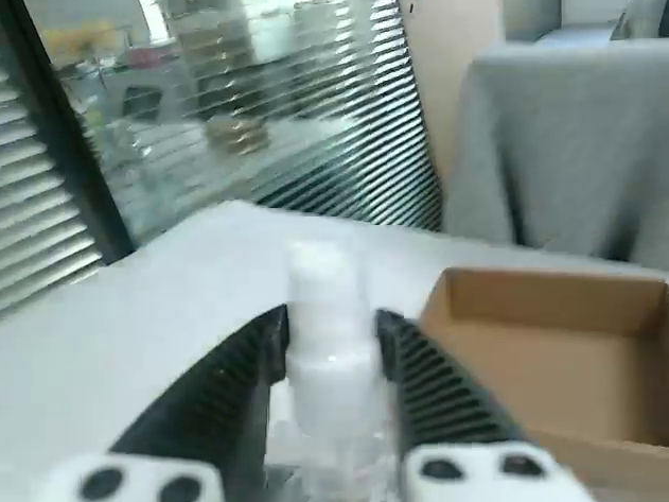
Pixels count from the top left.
Compute the depth difference, the point at (230, 297) minus the cardboard box at (570, 358). (Unit: millimetres)
Answer: 195 mm
From the camera's point of view, is the point at (451, 56) or the point at (225, 329) farther away?
Answer: The point at (451, 56)
Work out how far the point at (516, 344) is from the camera's viewpoint. (Unit: millimetres)
Answer: 410 mm
Which of the point at (200, 114) and the point at (36, 83) is at the greater distance from the camera?
Answer: The point at (200, 114)
Estimate the distance between the camera and the point at (194, 42). (Unit: millimetres)
Answer: 792 mm
Estimate the distance that separates the point at (516, 344) and the cardboard box at (570, 358). (Unit: millimetres)
Answer: 43 mm
